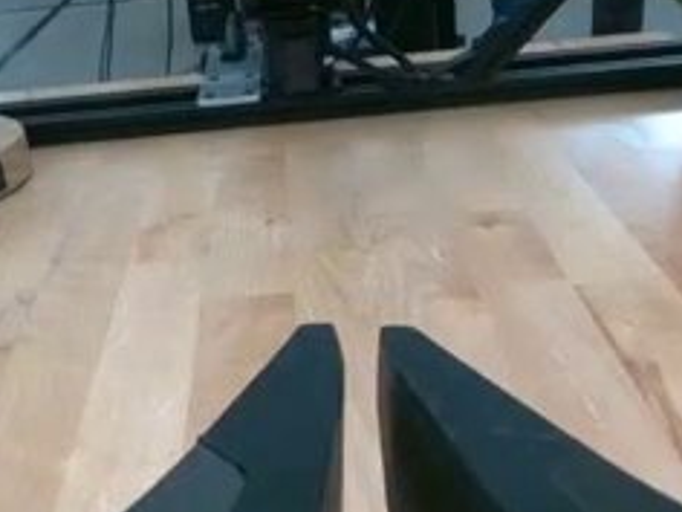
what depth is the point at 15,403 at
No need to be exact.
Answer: Its depth is about 41 centimeters.
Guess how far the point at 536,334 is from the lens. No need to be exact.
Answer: Roughly 44 centimeters.
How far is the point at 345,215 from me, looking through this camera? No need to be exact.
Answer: 57 centimeters, roughly.
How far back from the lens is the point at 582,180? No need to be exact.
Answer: 60 centimeters.
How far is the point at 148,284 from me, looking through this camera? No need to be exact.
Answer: The depth is 51 centimeters.
